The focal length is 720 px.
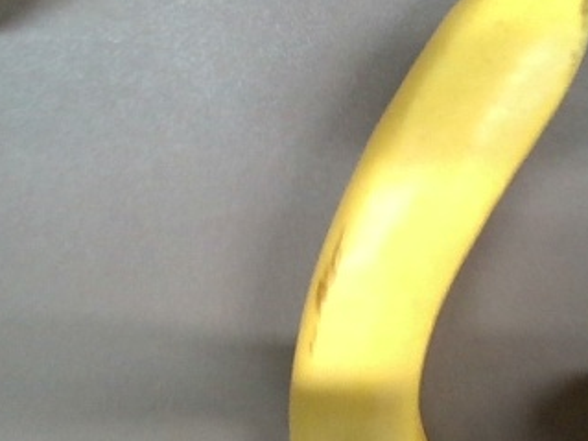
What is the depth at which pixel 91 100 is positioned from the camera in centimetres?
21.5

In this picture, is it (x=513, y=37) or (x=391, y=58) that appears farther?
(x=391, y=58)

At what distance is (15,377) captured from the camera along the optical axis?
23.7 centimetres

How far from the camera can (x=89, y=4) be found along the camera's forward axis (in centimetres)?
20.9

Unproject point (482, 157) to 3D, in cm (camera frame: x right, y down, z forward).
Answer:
(4.5, -1.5, 16.8)

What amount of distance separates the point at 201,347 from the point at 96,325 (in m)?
0.033

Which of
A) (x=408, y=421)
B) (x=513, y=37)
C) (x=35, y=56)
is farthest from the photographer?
(x=35, y=56)

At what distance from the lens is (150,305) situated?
0.226m

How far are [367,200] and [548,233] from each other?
6.5 cm

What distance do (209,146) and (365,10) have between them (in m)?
0.059

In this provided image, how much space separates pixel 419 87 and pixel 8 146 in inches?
4.88

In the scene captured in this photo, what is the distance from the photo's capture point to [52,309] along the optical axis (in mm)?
230

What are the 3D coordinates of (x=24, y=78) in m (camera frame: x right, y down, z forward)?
(-0.076, -0.040, 0.216)

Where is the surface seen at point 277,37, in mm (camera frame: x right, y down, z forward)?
(-4, -51, 204)

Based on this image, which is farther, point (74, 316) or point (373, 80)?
point (74, 316)

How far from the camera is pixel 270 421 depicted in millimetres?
229

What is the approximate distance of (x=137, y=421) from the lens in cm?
23.5

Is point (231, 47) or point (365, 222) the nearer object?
point (365, 222)

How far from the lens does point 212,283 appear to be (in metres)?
0.222

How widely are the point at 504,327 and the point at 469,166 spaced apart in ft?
0.220

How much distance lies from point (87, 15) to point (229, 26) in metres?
0.040

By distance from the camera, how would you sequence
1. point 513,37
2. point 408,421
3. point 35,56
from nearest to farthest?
1. point 513,37
2. point 408,421
3. point 35,56

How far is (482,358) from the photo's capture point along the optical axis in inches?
8.47
